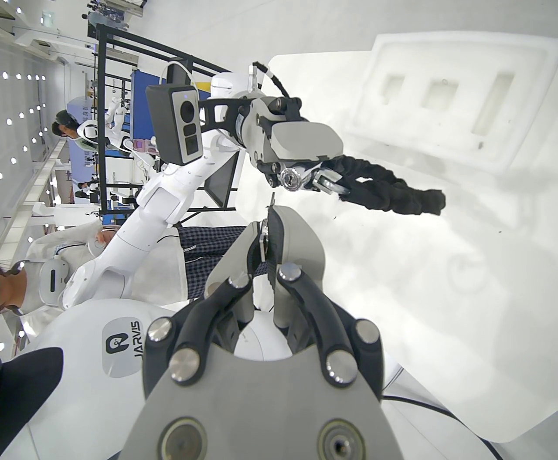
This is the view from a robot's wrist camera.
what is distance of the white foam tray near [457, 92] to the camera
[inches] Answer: 12.7 in
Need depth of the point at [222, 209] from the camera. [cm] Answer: 140.8 cm
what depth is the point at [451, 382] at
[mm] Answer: 369 mm
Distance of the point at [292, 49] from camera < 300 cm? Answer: yes
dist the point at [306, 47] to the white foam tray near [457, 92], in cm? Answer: 137.2 cm
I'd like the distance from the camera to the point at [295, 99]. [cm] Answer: 18.6 cm
